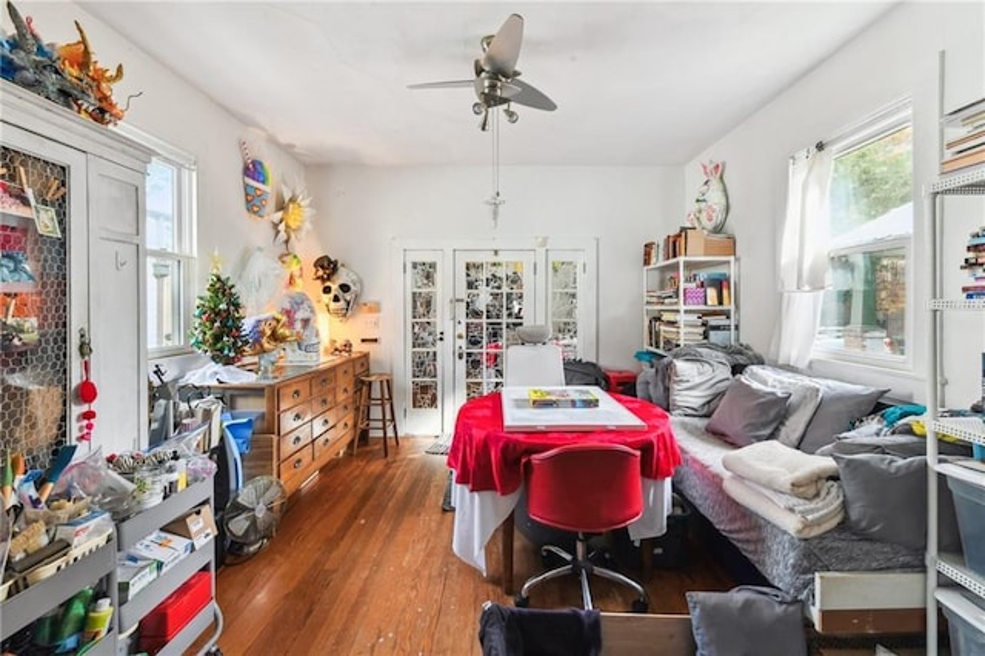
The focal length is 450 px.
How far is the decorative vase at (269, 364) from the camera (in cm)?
303.4
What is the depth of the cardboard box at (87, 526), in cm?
118.1
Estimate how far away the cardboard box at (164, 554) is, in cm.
155.0
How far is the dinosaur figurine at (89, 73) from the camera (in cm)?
151.7
